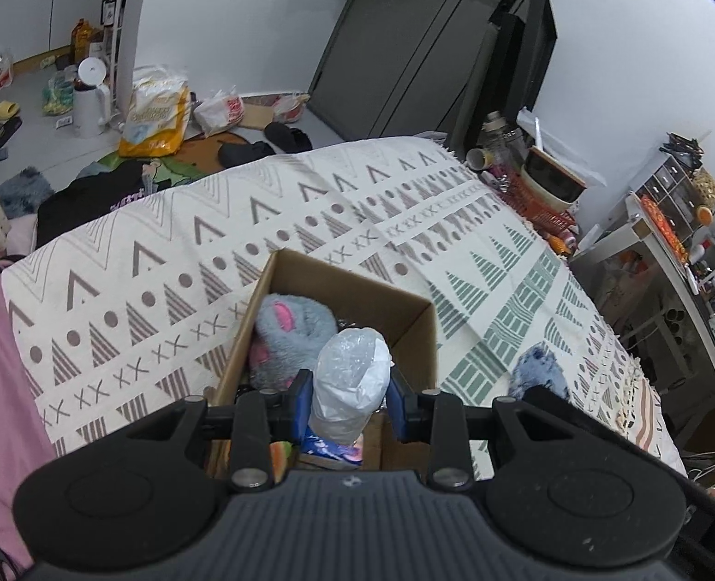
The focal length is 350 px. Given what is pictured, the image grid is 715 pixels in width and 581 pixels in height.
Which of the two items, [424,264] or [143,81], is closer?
[424,264]

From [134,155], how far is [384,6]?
113.3cm

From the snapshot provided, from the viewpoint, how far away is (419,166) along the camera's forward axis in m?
0.626

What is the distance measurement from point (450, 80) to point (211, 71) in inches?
35.59

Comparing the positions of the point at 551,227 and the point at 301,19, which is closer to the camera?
the point at 551,227

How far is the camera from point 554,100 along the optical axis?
33.74 inches

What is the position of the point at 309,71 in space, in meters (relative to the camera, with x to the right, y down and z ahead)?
(-0.224, -1.044, 1.388)

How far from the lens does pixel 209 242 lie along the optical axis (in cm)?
35.8

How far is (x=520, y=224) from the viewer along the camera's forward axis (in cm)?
66.3

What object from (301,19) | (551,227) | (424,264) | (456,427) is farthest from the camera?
(301,19)

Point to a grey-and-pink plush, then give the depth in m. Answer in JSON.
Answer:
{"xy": [291, 329], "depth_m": 0.262}

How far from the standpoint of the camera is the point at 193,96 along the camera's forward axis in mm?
1068

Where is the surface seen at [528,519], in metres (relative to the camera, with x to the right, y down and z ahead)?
(0.030, 0.040, 0.044)

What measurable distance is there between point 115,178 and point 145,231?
614 mm

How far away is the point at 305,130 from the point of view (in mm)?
1391

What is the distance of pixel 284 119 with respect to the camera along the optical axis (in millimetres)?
1331

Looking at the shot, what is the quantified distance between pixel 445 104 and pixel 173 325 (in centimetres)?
121.8

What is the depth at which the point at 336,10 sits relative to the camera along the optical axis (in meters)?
1.154
